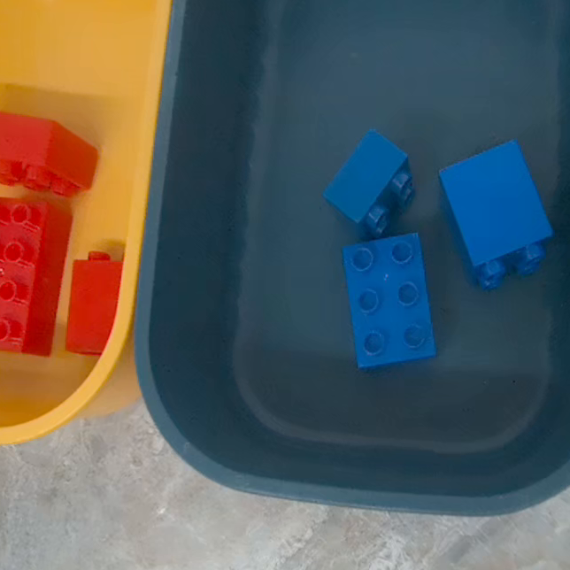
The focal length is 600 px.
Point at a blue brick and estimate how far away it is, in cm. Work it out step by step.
Position in the image: (372, 190)
Edge pixels: (350, 219), (401, 150)
Size in pixels = √((401 − 350)² + (219 − 150)²) = 86 px
Real size ≈ 3.2 cm
Distance = focal length × real size / size in pixels = 600 × 3.2 / 86 = 22.3 cm
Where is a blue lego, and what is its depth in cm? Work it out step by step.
Position in the image: (383, 264)
Edge pixels: (379, 239), (397, 362)
Size in pixels = √((397 − 379)² + (362 − 239)²) = 124 px
Real size ≈ 4.7 cm
Distance = focal length × real size / size in pixels = 600 × 4.7 / 124 = 22.7 cm
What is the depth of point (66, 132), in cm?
26.2
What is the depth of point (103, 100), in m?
0.29
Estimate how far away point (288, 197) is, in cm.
27.0
